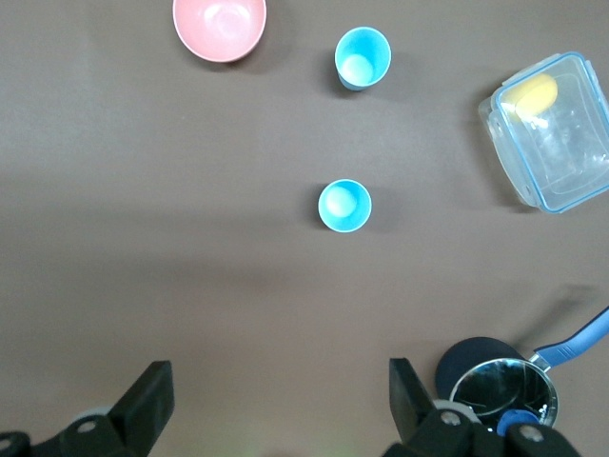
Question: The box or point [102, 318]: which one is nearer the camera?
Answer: the box

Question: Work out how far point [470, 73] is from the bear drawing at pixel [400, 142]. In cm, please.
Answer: no bear drawing in view

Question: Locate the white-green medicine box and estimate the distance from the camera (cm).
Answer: no white-green medicine box in this image

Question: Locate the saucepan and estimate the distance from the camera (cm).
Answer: [494, 387], 57.5 centimetres

